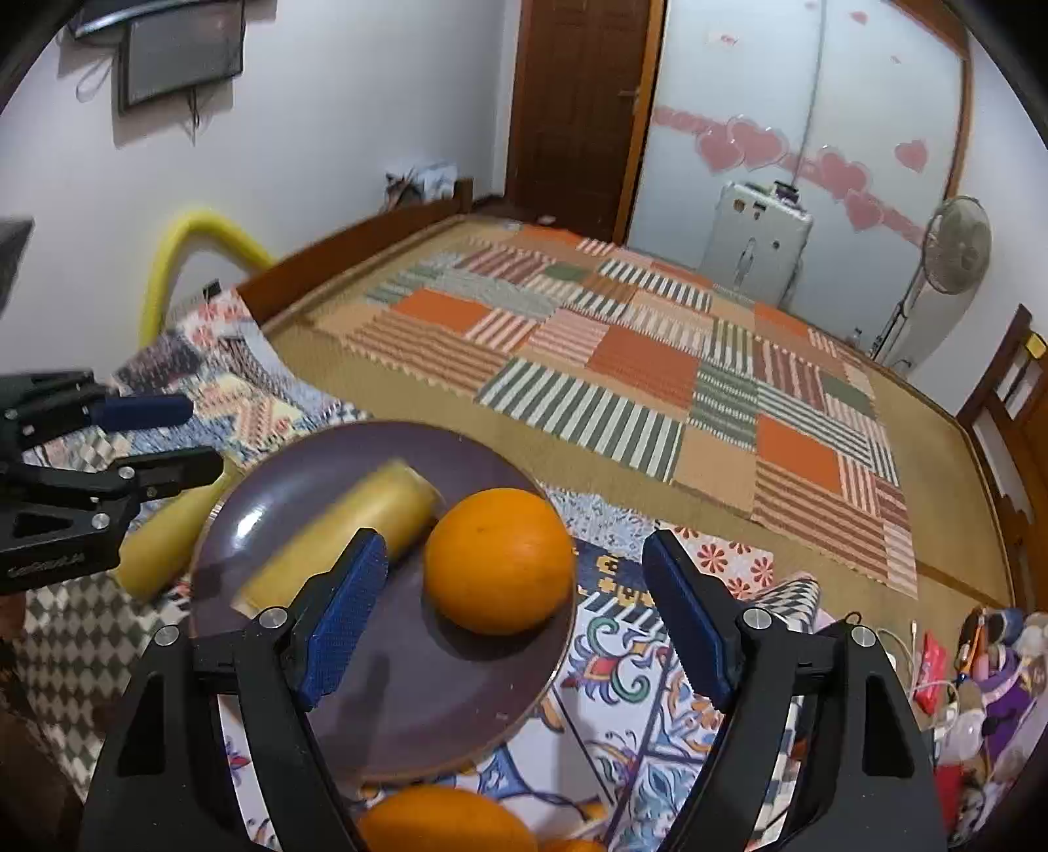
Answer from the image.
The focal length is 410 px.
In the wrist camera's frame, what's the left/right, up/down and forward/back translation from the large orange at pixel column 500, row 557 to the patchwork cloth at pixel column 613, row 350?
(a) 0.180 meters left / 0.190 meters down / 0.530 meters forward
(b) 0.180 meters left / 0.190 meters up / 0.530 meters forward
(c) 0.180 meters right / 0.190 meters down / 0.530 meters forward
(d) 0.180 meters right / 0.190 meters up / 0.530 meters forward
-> (d) 0.180 meters right / 0.190 meters up / 0.530 meters forward
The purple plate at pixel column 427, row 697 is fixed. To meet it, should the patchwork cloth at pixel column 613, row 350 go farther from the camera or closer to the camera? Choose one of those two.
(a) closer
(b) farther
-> (a) closer
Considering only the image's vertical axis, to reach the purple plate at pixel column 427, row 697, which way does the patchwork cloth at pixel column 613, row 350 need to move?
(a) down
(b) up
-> (a) down
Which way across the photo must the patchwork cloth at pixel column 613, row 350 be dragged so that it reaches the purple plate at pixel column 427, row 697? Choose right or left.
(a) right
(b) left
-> (b) left
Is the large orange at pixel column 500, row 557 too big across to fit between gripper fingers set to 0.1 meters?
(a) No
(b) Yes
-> (a) No
